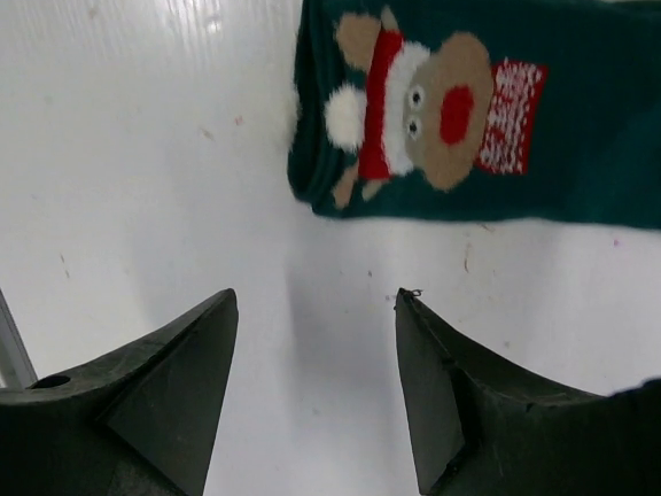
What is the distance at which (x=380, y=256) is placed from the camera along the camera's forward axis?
8.07 inches

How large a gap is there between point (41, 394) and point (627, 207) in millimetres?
213

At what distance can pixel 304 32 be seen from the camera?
0.16m

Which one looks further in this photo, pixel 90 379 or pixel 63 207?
pixel 63 207

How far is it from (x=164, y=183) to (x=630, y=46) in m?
0.19

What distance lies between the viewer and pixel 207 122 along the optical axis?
183mm

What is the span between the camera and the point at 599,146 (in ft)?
0.58

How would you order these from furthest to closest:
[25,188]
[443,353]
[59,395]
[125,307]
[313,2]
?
1. [125,307]
2. [25,188]
3. [313,2]
4. [443,353]
5. [59,395]

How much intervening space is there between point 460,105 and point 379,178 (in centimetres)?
4.2

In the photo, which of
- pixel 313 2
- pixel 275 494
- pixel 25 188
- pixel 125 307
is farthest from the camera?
pixel 275 494

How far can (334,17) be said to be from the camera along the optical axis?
15.5 cm

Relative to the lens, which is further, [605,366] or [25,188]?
[605,366]

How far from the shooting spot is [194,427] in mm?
106

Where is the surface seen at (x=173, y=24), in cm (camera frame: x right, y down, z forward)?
(-6.0, -8.5, 17.0)

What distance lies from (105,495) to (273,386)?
0.17m

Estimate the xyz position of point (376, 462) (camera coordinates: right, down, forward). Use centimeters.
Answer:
(2.6, 11.9, 25.0)

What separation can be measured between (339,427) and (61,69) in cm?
21.0

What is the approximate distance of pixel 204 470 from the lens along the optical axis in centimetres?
11.4

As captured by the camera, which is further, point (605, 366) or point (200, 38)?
point (605, 366)

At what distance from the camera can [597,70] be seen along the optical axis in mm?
168

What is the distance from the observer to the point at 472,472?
0.07 meters

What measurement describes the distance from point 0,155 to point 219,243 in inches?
3.85

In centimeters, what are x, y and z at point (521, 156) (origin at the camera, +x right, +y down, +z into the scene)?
(7.7, -3.7, 18.1)
